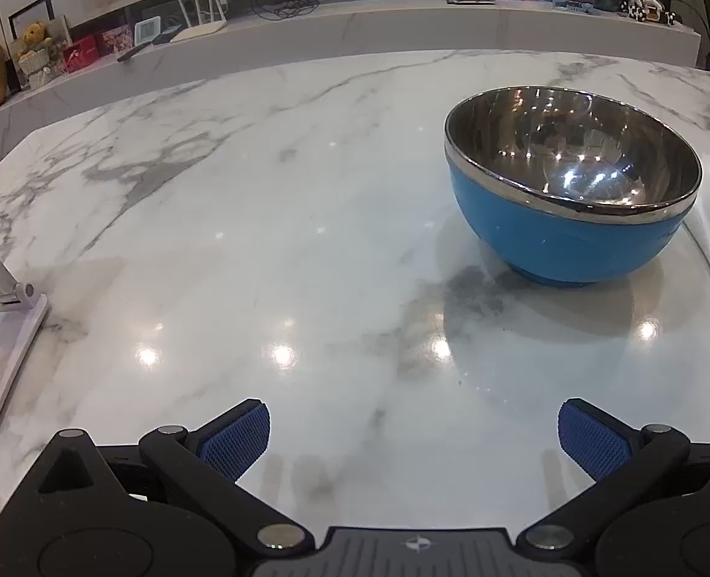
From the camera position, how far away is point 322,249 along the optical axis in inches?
9.83

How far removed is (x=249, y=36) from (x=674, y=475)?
5.532 feet

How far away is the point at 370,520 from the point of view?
143mm

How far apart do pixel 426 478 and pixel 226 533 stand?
0.104m

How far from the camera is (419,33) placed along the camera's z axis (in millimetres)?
1382

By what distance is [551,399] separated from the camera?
0.546 feet

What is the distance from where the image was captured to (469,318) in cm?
20.3

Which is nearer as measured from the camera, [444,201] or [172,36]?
[444,201]

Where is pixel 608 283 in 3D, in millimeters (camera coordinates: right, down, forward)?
(127, -3, 205)

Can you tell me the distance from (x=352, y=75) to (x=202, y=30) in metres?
1.386

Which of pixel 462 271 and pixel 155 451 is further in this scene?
pixel 462 271

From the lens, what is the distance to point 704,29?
134.5cm

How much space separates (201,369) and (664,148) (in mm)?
250

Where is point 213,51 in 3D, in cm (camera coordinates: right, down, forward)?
(-52.9, -84.0, 143.4)

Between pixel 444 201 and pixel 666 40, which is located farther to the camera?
pixel 666 40

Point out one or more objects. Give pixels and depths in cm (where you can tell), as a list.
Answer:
- blue bowl (570, 187)
- marble table (224, 230): 27.6 cm

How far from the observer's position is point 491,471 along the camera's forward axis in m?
0.150

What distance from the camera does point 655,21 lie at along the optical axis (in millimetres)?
1261
